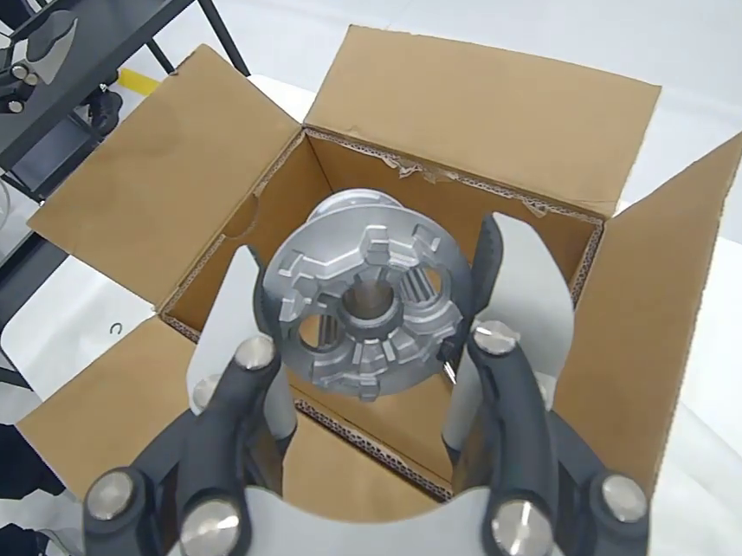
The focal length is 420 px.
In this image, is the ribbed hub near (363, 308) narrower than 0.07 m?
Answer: yes
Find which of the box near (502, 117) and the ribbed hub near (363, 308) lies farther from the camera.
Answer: box
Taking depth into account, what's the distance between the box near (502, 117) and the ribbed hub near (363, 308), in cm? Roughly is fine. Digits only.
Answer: 29
